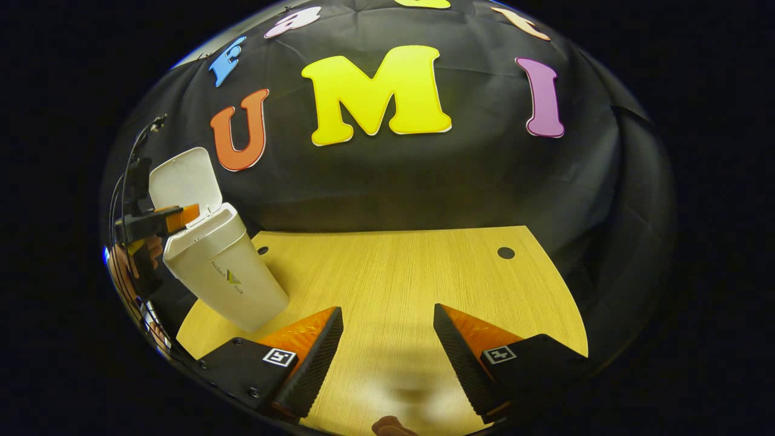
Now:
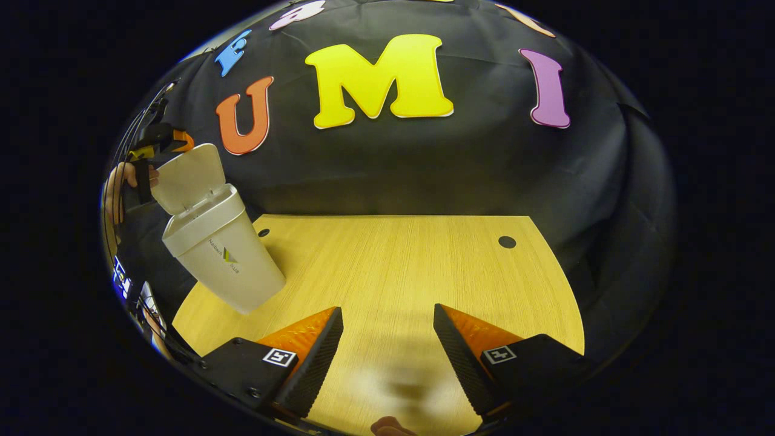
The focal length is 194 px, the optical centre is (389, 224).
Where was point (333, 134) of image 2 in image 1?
[332, 151]
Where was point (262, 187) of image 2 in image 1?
[259, 204]
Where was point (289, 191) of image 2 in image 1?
[287, 208]
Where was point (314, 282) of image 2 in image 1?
[318, 300]
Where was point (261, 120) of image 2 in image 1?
[257, 135]
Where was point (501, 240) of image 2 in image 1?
[500, 251]
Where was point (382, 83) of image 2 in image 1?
[381, 98]
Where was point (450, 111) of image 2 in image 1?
[448, 127]
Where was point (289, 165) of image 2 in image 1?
[287, 182]
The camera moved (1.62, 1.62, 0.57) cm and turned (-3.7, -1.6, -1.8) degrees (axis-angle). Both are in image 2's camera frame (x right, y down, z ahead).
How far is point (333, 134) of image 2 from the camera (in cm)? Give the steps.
Match in image 1: (332, 151)
Lens distortion: too large to triangulate
Depth by eye ≈ 46.1 cm
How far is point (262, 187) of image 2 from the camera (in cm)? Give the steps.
Match in image 1: (259, 204)
Lens distortion: too large to triangulate
Depth by eye ≈ 61.0 cm
